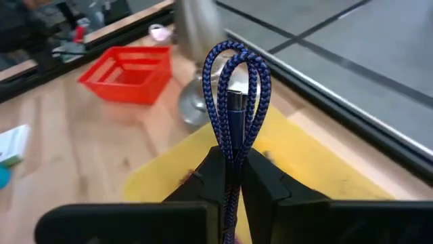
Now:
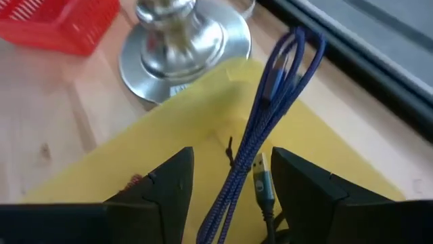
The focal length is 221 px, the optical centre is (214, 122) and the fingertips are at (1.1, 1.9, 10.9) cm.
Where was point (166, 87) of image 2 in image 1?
[206, 117]
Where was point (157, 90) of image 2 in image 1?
[201, 119]
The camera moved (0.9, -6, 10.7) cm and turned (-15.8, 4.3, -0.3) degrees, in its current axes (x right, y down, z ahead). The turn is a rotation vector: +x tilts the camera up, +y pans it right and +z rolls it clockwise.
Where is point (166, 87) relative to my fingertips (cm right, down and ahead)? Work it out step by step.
Same point in image 1: (206, 117)
Lens distortion: small
With the camera's turn undone = (206, 117) rotated by (15.8, -4.3, 0.3) degrees = (189, 54)
Parallax in y = 54 - 87 = -33 px
Pixels from centre = 54 - 122 = -68 px
Depth = (focal length · move down - pixels from centre · move ahead) / parallax = (221 · (-6) - (-68) · 10.7) / (-33) = (-1326 - (-727.6)) / (-33) = -598.4 / (-33) = 18.1 cm
Right of the camera = (x - centre x) · depth / focal length = (166 - 214) · 18.1 / 221 = -3.9 cm
Down from the camera = (y - centre y) · depth / focal length = (87 - 122) · 18.1 / 221 = -2.9 cm
Offset = (right, down, depth) - fingertips = (-3.9, -2.9, 18.1) - (1.1, 1.9, 10.9) = (-5.0, -4.8, 7.2) cm
Between the fingers? no
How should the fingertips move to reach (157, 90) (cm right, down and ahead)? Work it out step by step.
Same point in image 1: (201, 119)
Lens distortion: small
With the camera's turn undone = (201, 119) rotated by (15.8, -4.3, 0.3) degrees = (183, 56)
Parallax in y = 56 - 90 = -34 px
Pixels from centre = 56 - 122 = -66 px
Depth = (focal length · move down - pixels from centre · move ahead) / parallax = (221 · (-6) - (-66) · 10.7) / (-34) = (-1326 - (-706.2)) / (-34) = -619.8 / (-34) = 18.2 cm
Right of the camera = (x - centre x) · depth / focal length = (157 - 214) · 18.2 / 221 = -4.7 cm
Down from the camera = (y - centre y) · depth / focal length = (90 - 122) · 18.2 / 221 = -2.6 cm
Offset = (right, down, depth) - fingertips = (-4.7, -2.6, 18.2) - (1.1, 1.9, 10.9) = (-5.8, -4.5, 7.3) cm
Between the fingers? no
